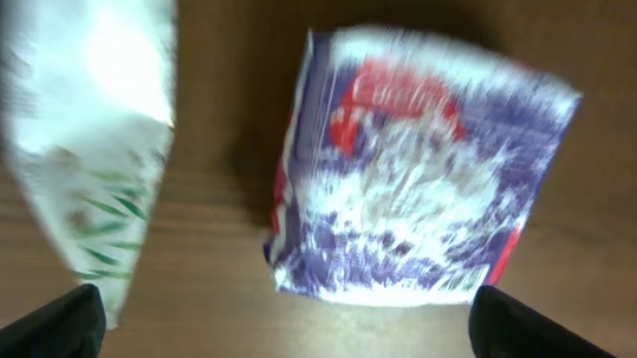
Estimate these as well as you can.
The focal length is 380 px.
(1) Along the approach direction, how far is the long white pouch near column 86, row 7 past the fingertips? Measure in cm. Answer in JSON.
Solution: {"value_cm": 7.1}
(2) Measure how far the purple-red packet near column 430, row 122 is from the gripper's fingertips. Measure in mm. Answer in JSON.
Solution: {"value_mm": 95}
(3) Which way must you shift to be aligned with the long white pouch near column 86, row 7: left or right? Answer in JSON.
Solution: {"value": "left"}
